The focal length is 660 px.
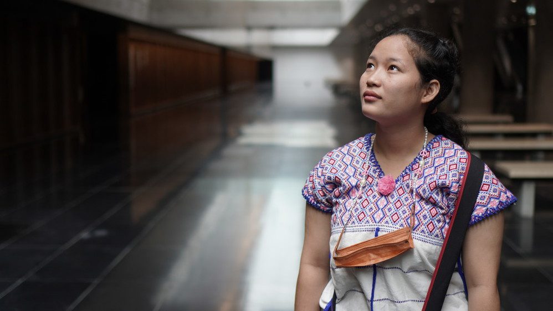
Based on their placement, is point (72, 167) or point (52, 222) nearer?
point (52, 222)

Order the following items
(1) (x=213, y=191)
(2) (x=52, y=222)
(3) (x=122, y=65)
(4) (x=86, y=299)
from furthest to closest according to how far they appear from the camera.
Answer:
(3) (x=122, y=65), (1) (x=213, y=191), (2) (x=52, y=222), (4) (x=86, y=299)

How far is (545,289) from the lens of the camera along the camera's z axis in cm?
442

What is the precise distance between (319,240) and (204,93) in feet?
101

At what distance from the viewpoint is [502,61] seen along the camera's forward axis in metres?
36.0

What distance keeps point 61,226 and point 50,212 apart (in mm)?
684

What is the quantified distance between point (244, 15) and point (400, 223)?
2314 cm

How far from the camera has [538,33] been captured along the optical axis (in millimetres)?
13688

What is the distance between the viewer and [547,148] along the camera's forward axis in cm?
926

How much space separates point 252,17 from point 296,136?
41.2 ft

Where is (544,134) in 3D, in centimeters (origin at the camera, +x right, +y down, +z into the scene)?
(474, -37, 1155)

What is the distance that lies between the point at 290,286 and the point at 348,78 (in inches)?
2428

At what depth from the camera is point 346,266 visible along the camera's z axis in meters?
1.54

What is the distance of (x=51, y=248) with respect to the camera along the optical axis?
5.52 m

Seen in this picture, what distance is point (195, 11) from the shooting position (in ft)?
58.4

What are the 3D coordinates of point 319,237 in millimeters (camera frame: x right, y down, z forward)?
(113, 215, 1720)

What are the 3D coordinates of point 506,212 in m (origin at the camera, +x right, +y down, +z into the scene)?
(2.39, 0.60, 6.81)

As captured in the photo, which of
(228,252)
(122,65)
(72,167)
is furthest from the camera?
(122,65)

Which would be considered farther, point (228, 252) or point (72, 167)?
point (72, 167)

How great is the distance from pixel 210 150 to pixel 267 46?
25583 millimetres

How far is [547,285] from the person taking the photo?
4492mm

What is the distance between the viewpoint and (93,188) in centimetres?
826

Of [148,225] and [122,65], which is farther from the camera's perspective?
[122,65]
